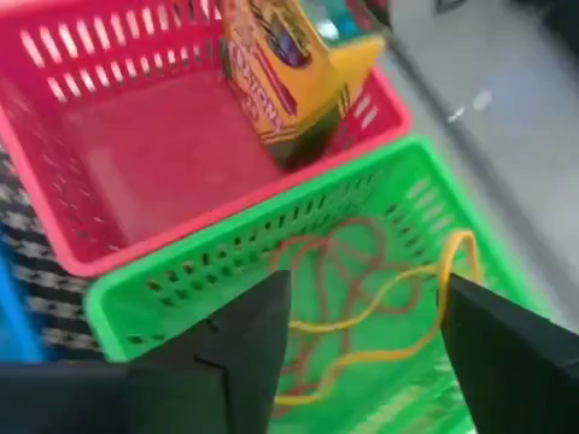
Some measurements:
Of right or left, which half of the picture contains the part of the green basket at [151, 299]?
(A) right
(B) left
B
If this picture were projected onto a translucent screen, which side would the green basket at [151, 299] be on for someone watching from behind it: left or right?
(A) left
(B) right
B
